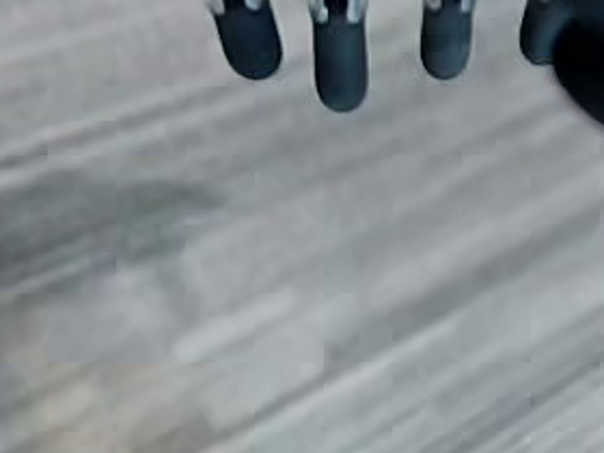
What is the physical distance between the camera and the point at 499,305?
635 millimetres

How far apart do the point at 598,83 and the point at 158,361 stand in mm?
522

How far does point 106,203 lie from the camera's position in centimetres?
55.1

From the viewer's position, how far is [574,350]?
25.75 inches

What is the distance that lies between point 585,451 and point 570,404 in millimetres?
56

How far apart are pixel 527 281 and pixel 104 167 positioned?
41.0 centimetres

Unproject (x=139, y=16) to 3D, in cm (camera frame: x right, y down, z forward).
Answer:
(-13.2, -17.6, 56.6)

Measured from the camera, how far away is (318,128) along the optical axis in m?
0.599

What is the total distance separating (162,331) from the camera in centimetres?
55.6

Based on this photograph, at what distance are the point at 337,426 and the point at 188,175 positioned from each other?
0.256 meters

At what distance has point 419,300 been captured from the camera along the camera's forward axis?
0.615 m

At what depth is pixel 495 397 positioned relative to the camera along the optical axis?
24.87 inches

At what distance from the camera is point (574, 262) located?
2.154ft

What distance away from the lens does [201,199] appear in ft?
1.870

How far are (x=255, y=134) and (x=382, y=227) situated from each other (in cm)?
14.4

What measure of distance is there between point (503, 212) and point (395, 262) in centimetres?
13.0

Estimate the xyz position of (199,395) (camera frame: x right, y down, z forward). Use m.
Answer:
(-0.081, 0.138, 0.561)

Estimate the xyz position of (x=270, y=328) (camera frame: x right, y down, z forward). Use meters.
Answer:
(-0.025, 0.088, 0.579)
